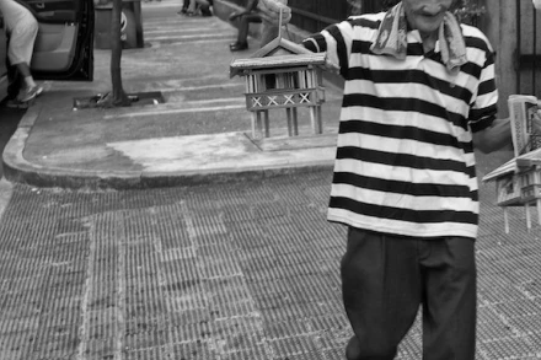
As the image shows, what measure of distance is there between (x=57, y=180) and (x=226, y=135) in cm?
200

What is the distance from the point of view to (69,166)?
9.23 m

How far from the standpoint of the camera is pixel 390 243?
355cm

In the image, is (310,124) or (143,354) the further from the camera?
(310,124)

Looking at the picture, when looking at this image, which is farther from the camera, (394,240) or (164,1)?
(164,1)

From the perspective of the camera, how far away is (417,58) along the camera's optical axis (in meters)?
3.50

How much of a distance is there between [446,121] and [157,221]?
14.4 feet

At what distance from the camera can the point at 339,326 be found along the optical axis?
5.44m

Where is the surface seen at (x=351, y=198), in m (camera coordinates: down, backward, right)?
(0.06, -3.63, 0.26)

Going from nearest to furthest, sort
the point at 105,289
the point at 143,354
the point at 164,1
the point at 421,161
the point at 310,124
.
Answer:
1. the point at 421,161
2. the point at 143,354
3. the point at 105,289
4. the point at 310,124
5. the point at 164,1

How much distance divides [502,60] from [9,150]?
440cm

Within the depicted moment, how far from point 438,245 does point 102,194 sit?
5379 mm

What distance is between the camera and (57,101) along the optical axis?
543 inches

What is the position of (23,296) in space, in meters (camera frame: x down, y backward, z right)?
(0.64, -6.22, -1.36)

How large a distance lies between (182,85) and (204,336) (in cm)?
941

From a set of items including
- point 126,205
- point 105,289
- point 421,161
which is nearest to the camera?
point 421,161

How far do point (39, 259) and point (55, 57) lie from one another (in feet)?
23.3

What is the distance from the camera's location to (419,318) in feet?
19.1

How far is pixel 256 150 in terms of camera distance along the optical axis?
374 inches

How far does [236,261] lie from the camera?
261 inches

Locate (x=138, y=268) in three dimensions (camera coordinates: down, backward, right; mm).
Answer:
(519, -6598, -774)

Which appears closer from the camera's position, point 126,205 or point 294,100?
point 294,100

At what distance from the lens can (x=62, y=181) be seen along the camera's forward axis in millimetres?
8871
